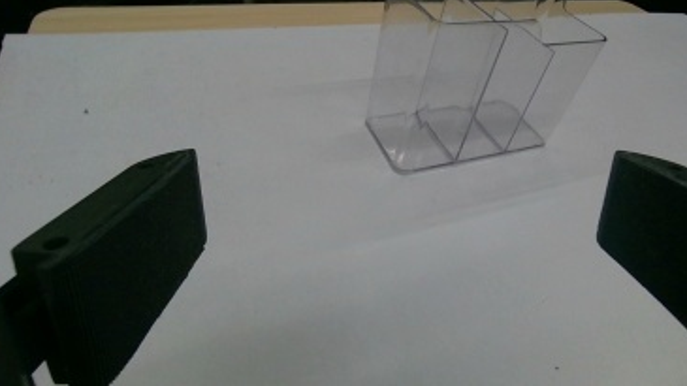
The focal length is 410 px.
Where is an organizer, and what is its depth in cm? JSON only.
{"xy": [486, 51], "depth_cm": 22.5}
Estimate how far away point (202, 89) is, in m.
0.296
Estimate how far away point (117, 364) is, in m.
0.063
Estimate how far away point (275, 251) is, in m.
0.208
